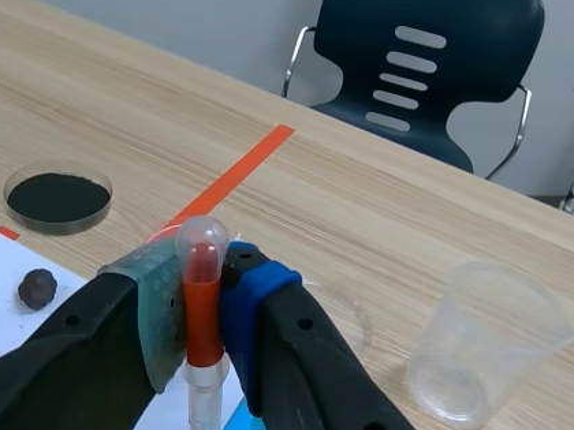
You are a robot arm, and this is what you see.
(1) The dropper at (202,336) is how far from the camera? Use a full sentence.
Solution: The distance between the lens and the dropper at (202,336) is 10.7 centimetres.
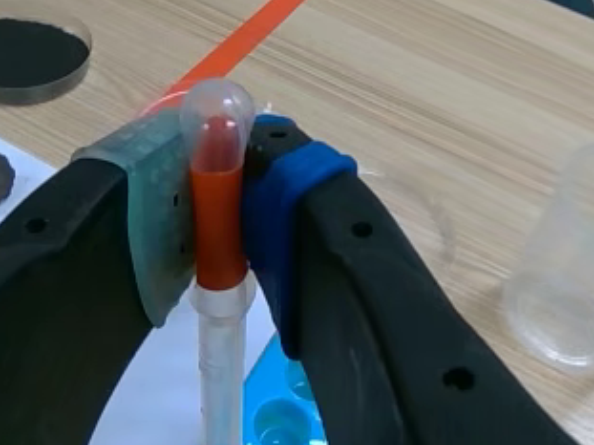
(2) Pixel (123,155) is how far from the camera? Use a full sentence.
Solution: The distance between the lens and pixel (123,155) is 9.7 centimetres.
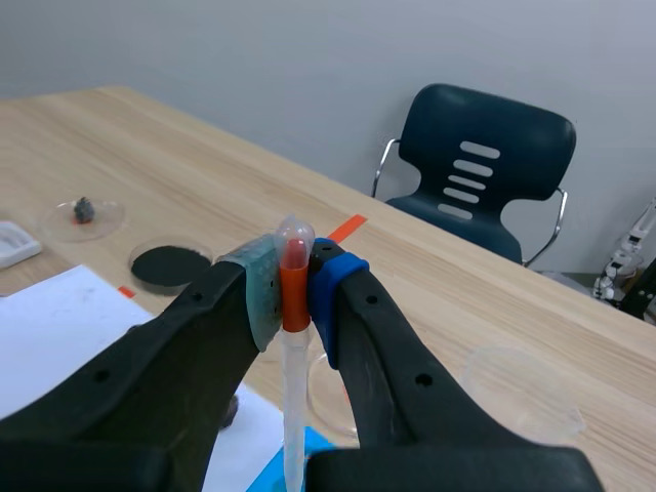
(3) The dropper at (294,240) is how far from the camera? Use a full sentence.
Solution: The distance between the lens and the dropper at (294,240) is 10.3 centimetres.
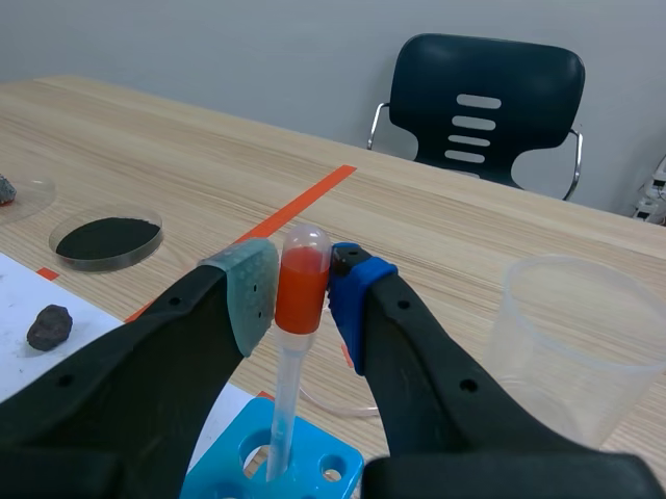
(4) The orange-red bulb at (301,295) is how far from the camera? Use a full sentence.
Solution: The distance between the lens and the orange-red bulb at (301,295) is 10.3 centimetres.
